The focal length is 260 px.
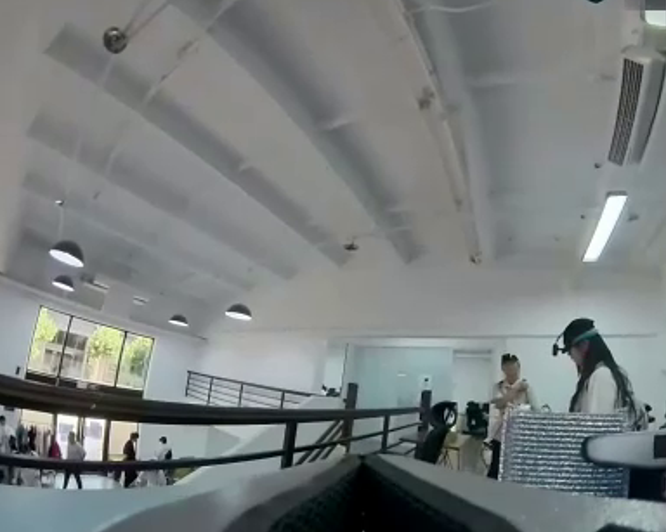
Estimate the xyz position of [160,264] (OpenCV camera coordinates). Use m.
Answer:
(-3.691, -0.167, 5.219)

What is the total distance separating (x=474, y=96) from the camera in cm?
190.7

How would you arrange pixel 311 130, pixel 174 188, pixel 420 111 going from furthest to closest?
pixel 174 188
pixel 311 130
pixel 420 111

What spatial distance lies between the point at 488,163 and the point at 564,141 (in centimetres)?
78.7

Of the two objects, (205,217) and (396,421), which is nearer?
(396,421)

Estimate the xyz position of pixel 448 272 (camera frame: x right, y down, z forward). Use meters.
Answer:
(1.866, 0.065, 4.045)

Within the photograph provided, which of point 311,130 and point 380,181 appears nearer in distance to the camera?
point 311,130

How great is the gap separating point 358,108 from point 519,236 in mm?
2693

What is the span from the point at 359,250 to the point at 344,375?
110.41 inches

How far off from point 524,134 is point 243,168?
313.6 centimetres

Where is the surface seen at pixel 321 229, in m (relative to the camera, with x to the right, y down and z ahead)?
(-0.186, -0.601, 4.375)

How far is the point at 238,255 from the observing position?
4963mm

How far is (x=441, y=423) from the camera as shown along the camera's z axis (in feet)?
4.010

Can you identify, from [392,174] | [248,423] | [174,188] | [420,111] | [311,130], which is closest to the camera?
[248,423]

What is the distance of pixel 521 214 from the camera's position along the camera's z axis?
9.464ft

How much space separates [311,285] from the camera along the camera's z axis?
5381 mm

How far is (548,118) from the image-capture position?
1.806 meters

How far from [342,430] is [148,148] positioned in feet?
16.196

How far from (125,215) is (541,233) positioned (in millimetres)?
6473

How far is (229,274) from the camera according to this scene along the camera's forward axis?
5722 millimetres

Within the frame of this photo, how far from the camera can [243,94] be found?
2.433 meters

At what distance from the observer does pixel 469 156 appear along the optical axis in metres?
2.318

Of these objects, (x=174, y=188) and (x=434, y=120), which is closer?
(x=434, y=120)
